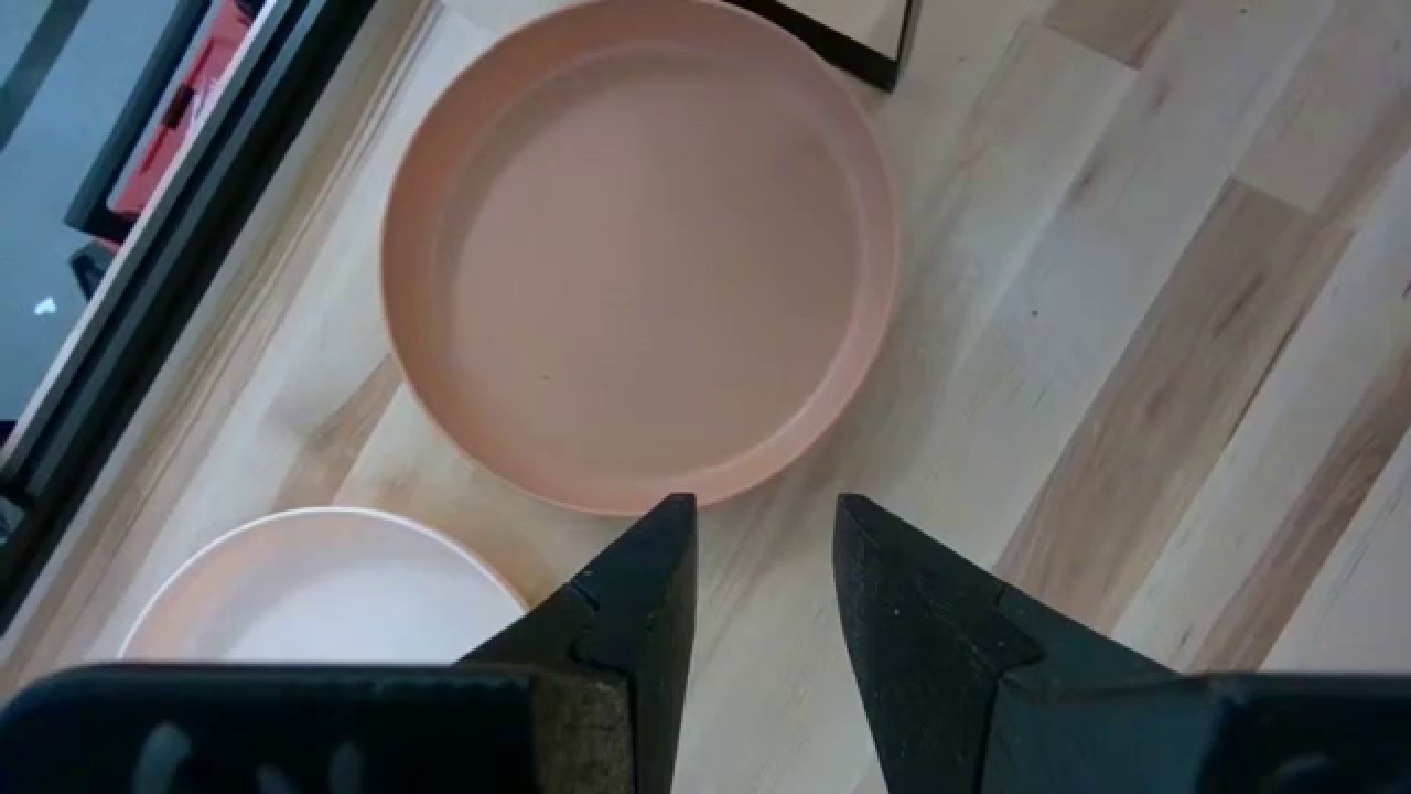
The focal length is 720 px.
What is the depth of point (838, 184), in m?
0.26
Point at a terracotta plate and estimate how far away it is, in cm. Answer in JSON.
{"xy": [640, 232], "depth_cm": 27.0}
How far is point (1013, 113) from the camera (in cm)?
25.7
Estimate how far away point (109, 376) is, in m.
0.28
